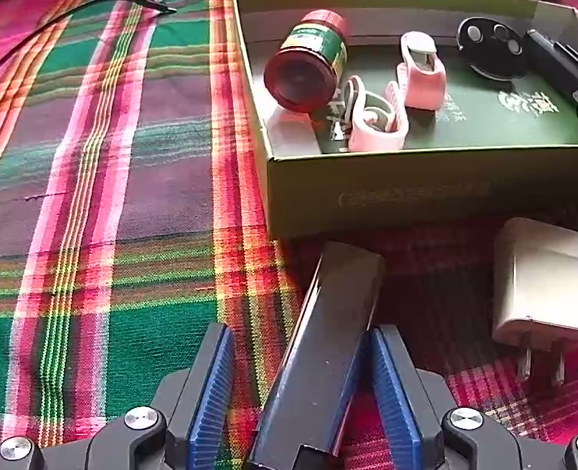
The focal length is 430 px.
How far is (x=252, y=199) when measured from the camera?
0.16 m

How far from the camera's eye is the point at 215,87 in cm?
20.7

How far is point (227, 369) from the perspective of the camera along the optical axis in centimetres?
11.5

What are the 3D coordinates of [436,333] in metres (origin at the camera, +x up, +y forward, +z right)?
(-0.032, 0.130, 0.047)

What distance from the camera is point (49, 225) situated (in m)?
0.15

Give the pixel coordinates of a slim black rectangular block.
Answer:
(318, 366)

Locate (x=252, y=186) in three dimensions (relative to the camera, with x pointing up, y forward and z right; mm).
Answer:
(19, 165, -14)

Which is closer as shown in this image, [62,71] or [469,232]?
[469,232]

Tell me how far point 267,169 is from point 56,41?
23.7cm

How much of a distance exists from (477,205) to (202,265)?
0.331 feet

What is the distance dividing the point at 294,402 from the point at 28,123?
195 millimetres

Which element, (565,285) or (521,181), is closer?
(565,285)

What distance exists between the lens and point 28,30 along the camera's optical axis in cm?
26.8

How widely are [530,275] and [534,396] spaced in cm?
4.0

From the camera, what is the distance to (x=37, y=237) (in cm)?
15.2

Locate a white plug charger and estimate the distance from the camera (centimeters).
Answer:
(542,290), 11.8 centimeters

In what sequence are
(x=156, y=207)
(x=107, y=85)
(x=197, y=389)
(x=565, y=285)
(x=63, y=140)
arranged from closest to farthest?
(x=197, y=389) → (x=565, y=285) → (x=156, y=207) → (x=63, y=140) → (x=107, y=85)

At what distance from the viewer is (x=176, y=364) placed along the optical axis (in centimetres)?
12.5

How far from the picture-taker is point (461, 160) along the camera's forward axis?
12.5 centimetres
